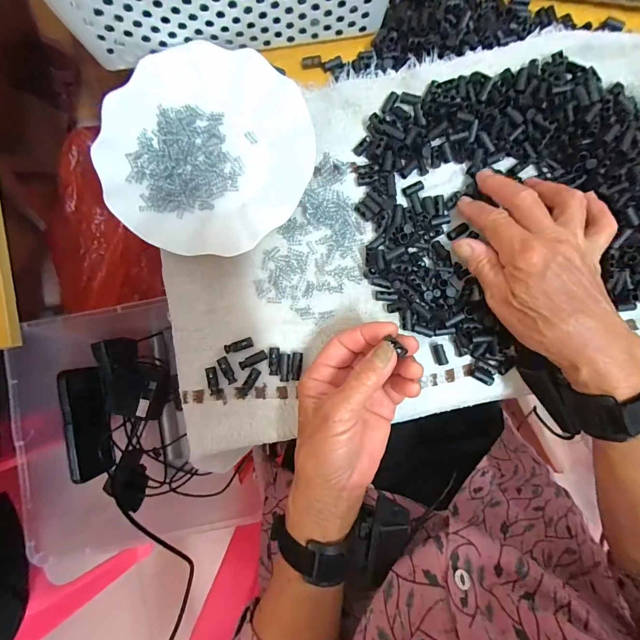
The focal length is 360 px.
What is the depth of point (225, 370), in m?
0.304
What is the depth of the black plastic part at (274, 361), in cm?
31.0
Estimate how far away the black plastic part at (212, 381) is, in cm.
30.6
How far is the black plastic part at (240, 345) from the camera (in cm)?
31.0
